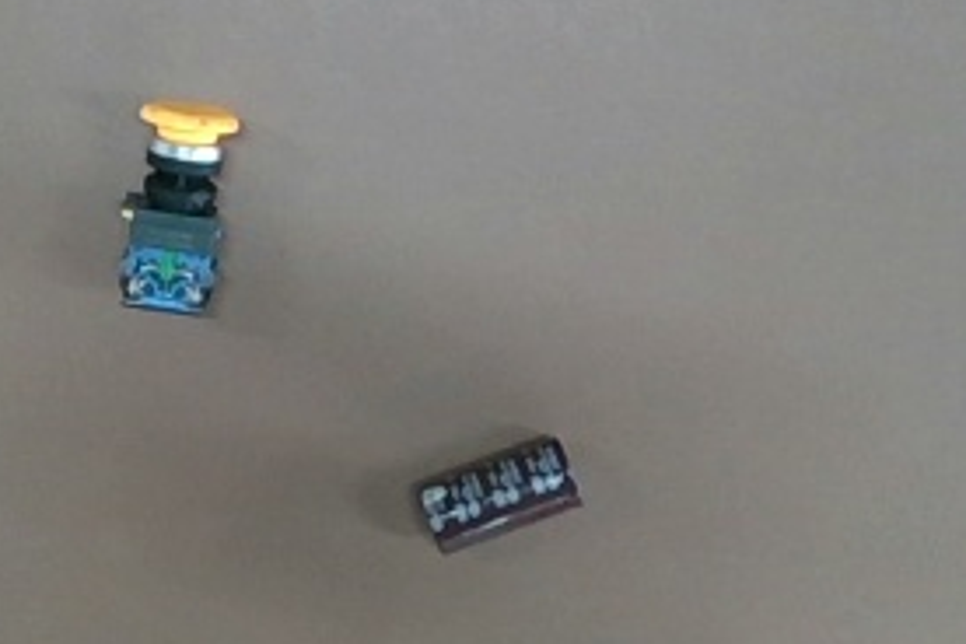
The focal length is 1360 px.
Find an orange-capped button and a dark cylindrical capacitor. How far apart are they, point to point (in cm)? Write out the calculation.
Orange-capped button: at (176, 218), depth ≈ 52.4 cm
Dark cylindrical capacitor: at (505, 495), depth ≈ 54.3 cm
Offset in the image plane ≈ 17.1 cm
Depth offset = 54.3 - 52.4 = 1.9 cm
Straight-line distance = √(offset in the image plane² + depth offset²) = √(17.1² + 1.9²) = 17.2 cm
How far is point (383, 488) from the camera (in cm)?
56.7
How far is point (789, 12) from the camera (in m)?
0.538
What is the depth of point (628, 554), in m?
0.570
